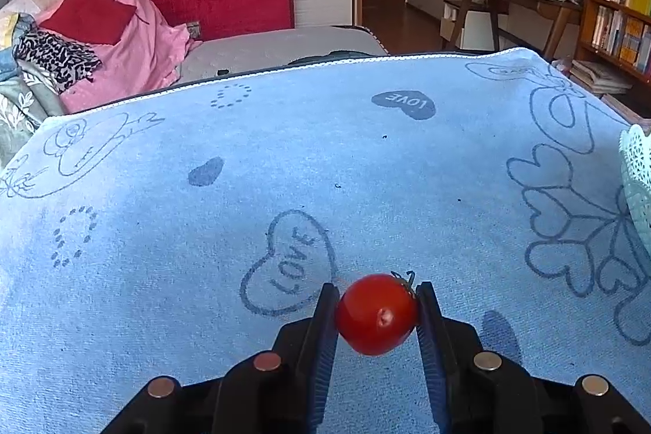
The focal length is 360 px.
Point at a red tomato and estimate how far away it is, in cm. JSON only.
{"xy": [375, 315], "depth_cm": 10.6}
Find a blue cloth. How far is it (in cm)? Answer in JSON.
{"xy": [140, 241], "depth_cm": 21.2}
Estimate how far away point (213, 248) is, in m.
0.215
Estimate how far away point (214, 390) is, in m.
0.072
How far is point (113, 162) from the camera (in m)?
0.278
